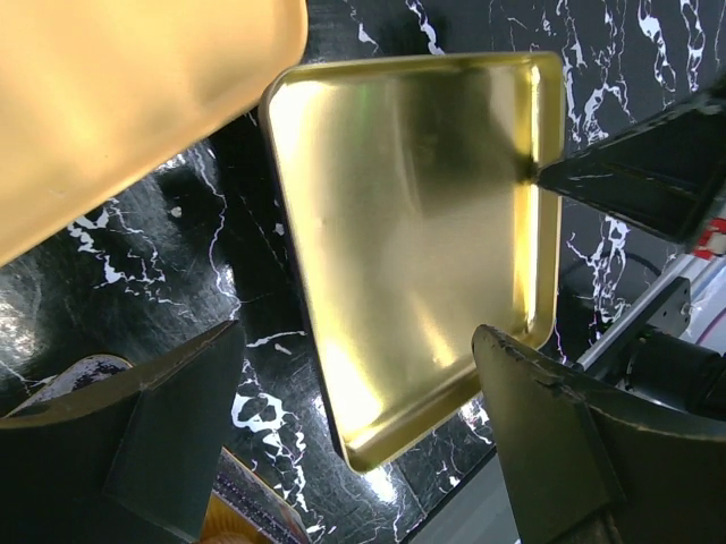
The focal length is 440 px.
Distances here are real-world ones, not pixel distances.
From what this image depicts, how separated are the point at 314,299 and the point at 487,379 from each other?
0.093 m

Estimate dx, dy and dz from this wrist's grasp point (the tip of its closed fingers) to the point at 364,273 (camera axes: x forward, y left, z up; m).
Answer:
(0.065, -0.002, 0.020)

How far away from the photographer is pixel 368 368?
228 mm

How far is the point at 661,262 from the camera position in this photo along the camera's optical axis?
1.441 feet

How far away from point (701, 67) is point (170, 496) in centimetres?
50.1

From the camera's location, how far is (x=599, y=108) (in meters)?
0.325

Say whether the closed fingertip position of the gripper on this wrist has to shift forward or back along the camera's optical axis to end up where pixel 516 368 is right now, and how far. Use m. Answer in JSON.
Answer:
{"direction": "back", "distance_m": 0.040}

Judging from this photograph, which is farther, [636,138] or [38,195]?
[636,138]

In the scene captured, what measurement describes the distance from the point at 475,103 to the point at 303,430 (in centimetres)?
20.4

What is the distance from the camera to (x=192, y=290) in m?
0.203

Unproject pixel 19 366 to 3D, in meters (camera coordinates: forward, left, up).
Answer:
(0.175, 0.138, -0.036)

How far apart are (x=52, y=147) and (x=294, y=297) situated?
12.1 cm

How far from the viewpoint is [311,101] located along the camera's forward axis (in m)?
0.180

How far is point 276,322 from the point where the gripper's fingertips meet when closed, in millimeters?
92

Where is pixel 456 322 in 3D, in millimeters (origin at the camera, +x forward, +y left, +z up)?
(258, -54, -27)

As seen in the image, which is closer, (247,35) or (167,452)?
(167,452)

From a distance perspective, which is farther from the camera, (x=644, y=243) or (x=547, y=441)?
(x=644, y=243)

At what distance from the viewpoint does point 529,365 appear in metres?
0.103

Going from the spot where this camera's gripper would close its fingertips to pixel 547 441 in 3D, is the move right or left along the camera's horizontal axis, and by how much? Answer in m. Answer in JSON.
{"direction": "right", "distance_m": 0.040}

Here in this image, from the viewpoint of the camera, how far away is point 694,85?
0.386 m

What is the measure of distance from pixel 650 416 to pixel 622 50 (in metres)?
0.343

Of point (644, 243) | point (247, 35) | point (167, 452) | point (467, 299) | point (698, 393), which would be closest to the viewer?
point (167, 452)

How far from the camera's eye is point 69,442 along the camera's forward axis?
6.0cm

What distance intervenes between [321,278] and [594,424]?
0.143 m

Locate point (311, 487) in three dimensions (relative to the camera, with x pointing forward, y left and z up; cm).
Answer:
(27.2, 3.3, -13.1)

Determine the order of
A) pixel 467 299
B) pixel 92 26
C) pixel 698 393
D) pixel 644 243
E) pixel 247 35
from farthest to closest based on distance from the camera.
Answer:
pixel 644 243, pixel 698 393, pixel 467 299, pixel 247 35, pixel 92 26

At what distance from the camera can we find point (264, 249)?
0.711 feet
